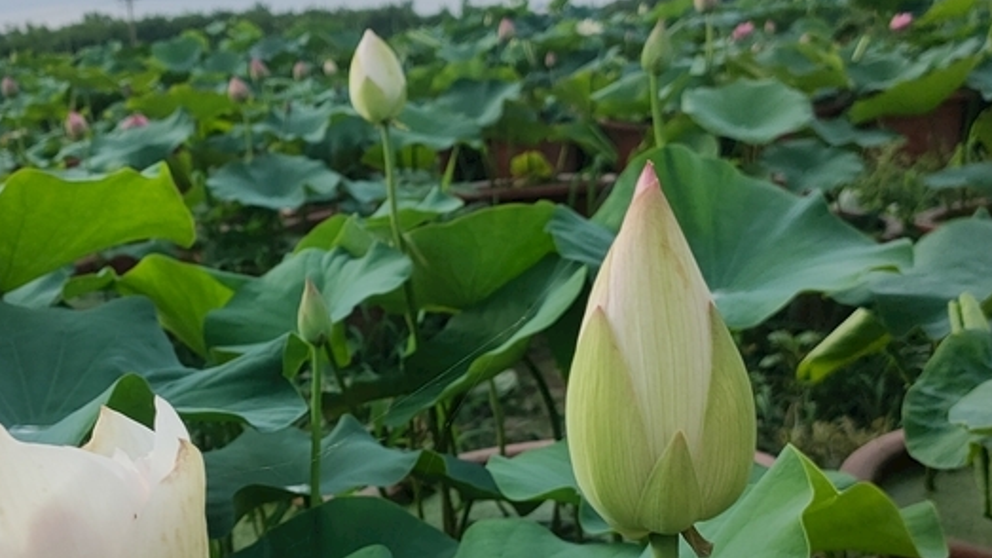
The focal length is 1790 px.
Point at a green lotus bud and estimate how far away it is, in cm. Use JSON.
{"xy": [657, 384], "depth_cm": 55.4}
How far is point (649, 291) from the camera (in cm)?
55.3
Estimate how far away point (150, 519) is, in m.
0.588
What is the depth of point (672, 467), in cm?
55.3
